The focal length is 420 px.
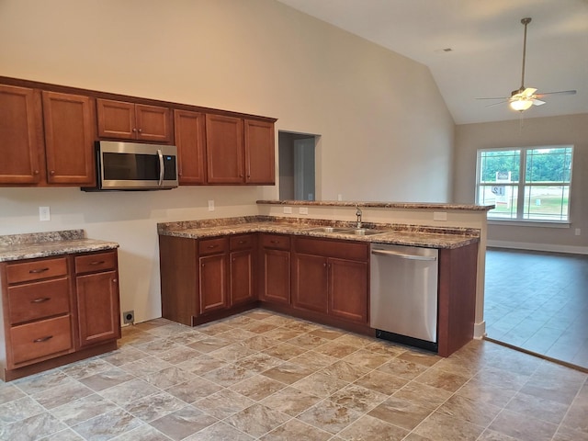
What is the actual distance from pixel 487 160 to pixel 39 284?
9.03 metres

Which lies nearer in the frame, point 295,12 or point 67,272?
point 67,272

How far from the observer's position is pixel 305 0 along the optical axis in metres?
5.23

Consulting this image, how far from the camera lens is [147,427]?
2.33m

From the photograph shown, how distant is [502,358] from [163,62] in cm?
398

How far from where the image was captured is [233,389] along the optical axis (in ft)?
9.08

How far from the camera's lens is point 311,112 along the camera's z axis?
19.2 feet

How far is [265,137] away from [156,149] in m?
1.46

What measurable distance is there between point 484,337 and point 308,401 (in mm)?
1898

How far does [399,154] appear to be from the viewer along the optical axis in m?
7.64

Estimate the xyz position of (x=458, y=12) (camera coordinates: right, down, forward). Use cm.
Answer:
(218, -275, 560)

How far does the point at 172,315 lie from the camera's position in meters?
4.19

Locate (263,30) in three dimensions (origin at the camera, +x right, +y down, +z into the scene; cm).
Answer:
(-37, -229, 511)

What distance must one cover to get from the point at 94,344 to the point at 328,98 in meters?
4.43

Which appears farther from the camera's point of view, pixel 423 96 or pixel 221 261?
pixel 423 96

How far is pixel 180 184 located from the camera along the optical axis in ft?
13.3

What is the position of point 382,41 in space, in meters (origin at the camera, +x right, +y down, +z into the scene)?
(1.42, -2.87, 6.79)

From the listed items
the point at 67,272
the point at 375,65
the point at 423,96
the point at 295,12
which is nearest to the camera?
the point at 67,272

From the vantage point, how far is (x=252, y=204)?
5.20 meters

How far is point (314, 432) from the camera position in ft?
7.44

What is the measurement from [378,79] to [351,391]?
5.59 m

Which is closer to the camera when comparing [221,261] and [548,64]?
[221,261]

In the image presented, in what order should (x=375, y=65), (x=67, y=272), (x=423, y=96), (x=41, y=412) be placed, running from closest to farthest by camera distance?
1. (x=41, y=412)
2. (x=67, y=272)
3. (x=375, y=65)
4. (x=423, y=96)
